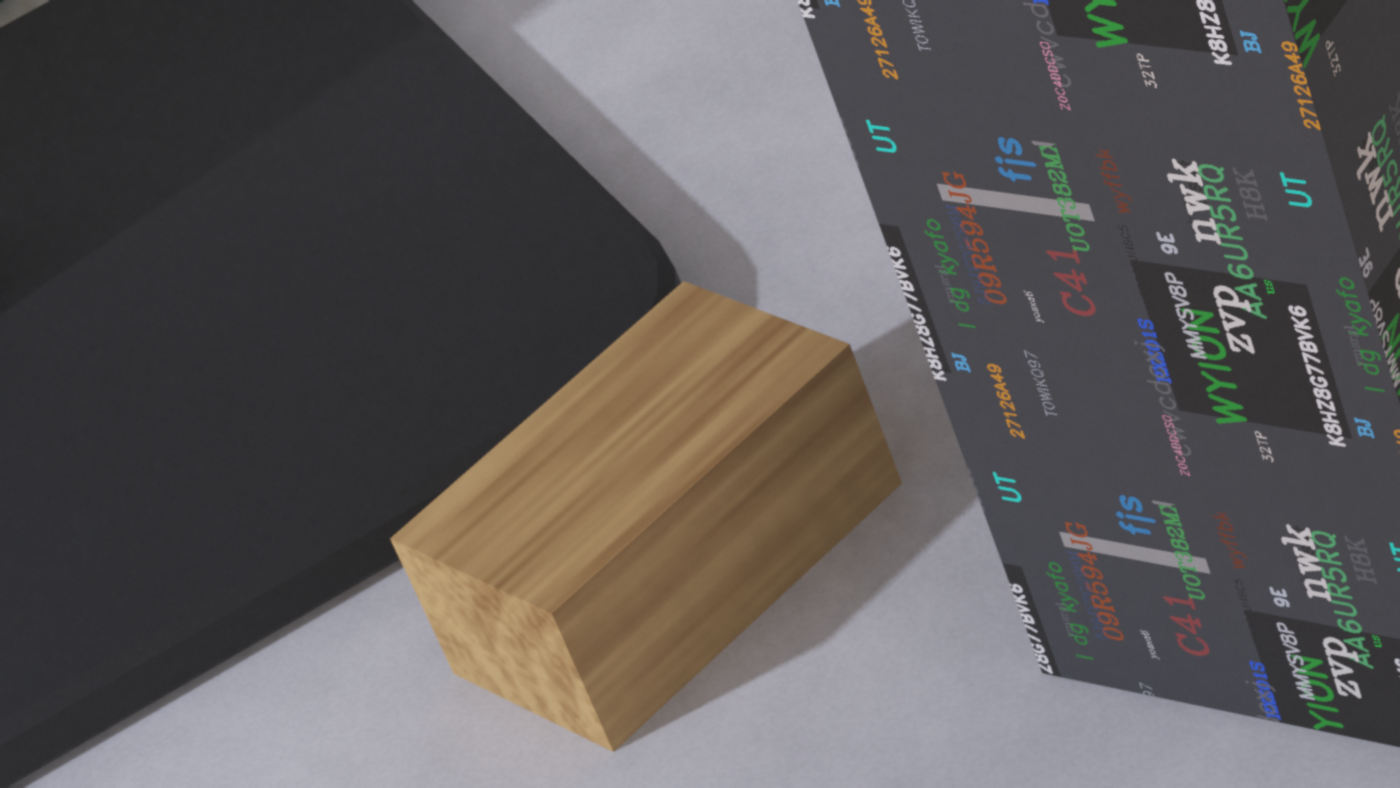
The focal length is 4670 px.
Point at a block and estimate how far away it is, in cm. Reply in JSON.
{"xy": [648, 512], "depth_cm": 58.3}
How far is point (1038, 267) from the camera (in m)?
0.520
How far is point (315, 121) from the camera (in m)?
0.705
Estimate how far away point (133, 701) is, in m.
0.621
